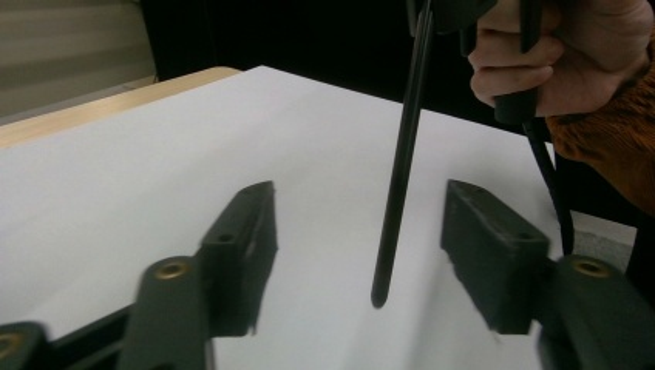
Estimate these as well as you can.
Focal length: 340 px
The point at (306, 158) from the point at (98, 151), distance?
(A) 5 cm (B) 2 cm (C) 10 cm (D) 21 cm
Answer:
D
Assess if the point at (105, 37) is at a larger distance from the camera than the point at (161, 188).
(A) Yes (B) No
Answer:
A
the point at (294, 343) further than 10 cm from cam
(A) No (B) Yes
Answer:
B
how about the point at (98, 151), is it farther than 20 cm from the camera
(A) Yes (B) No
Answer:
A
What distance separates the point at (37, 56) from the camera?
(A) 12 cm (B) 123 cm (C) 57 cm (D) 26 cm
Answer:
B
How far is the point at (161, 188) located from the point at (294, 343)?
(A) 7 cm (B) 10 cm (C) 19 cm (D) 13 cm
Answer:
C
Camera-to-point at (536, 205) range?
(A) 158 cm (B) 73 cm (C) 16 cm (D) 34 cm
Answer:
D
Need depth of the point at (306, 158) from the camera.
(A) 22 cm (B) 37 cm (C) 62 cm
Answer:
B
